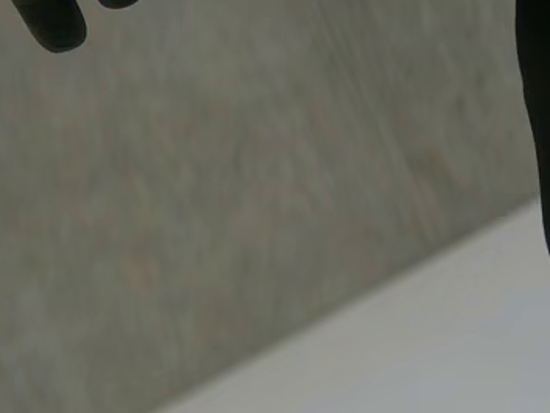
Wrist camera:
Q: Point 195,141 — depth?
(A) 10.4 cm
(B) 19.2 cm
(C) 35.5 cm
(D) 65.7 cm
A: D
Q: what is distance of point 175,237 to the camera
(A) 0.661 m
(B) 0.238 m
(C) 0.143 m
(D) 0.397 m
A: A
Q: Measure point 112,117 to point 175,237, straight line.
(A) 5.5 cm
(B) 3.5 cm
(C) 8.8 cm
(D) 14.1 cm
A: D
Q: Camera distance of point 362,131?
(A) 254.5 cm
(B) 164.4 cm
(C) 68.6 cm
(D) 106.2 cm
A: C
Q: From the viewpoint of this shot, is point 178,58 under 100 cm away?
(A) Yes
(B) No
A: A
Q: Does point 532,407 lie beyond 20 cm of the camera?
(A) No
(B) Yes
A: B
